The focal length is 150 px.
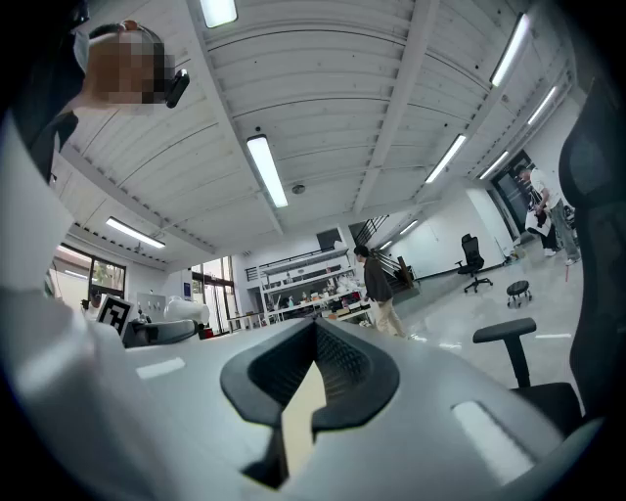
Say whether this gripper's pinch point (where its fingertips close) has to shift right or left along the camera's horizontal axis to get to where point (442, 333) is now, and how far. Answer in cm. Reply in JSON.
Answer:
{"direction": "right", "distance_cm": 198.8}

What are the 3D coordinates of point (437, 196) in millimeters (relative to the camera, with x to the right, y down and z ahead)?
(3510, -1430, 3482)

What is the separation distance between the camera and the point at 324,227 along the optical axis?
11.420 feet

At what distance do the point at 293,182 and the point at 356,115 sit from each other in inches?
50.71

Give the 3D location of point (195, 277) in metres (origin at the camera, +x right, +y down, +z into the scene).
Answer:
(-3.978, 1.051, 3.936)

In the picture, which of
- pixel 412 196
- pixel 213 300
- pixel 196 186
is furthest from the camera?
pixel 213 300

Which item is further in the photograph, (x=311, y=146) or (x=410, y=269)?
(x=410, y=269)

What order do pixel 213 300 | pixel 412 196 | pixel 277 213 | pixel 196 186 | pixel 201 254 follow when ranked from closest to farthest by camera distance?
pixel 196 186
pixel 277 213
pixel 201 254
pixel 412 196
pixel 213 300

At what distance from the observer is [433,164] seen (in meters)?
2.468

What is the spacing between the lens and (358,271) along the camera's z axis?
2.976 metres

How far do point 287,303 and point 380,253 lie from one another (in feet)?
12.955

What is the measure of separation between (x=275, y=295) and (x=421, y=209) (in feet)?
16.268

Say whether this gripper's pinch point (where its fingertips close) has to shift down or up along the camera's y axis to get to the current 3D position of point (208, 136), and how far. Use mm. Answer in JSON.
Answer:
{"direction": "up", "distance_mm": 1192}

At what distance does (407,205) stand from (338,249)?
243.5 cm

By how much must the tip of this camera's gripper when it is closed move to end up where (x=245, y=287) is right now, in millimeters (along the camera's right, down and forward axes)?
(-2337, 1310, 4294)

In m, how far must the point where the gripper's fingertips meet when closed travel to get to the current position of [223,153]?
2.005

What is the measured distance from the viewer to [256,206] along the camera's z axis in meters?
2.461

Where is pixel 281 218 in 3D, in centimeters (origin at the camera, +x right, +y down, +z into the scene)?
(-76.4, -56.1, 303.8)

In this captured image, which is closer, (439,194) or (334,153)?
(334,153)

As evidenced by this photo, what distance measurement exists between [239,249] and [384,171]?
3586 millimetres

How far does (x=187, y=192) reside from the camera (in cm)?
161.9

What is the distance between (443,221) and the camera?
3520mm

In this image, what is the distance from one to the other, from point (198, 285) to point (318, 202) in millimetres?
4653

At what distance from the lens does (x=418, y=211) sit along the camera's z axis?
4261 mm

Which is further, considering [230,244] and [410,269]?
[410,269]

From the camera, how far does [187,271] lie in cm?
372.4

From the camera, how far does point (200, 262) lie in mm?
3417
